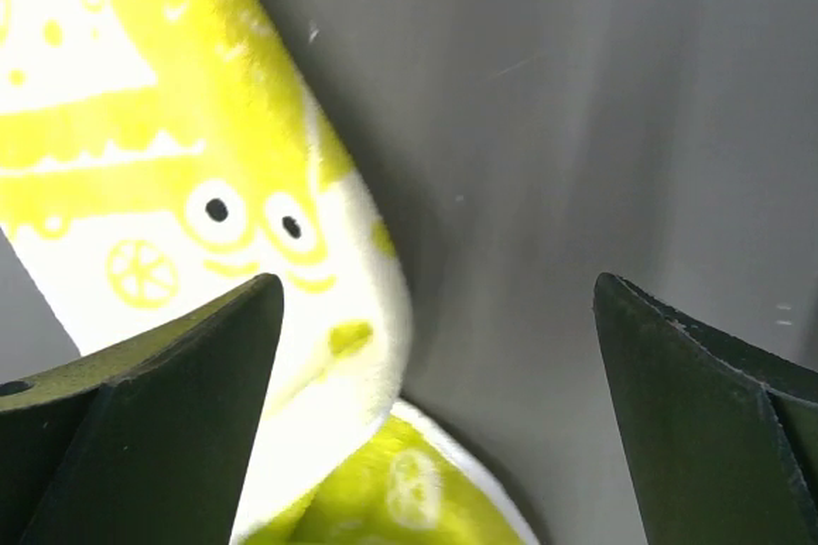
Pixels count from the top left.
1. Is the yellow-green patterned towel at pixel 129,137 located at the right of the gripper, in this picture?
No
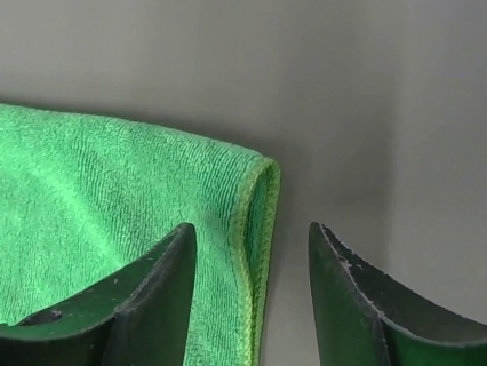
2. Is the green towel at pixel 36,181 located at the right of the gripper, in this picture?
No
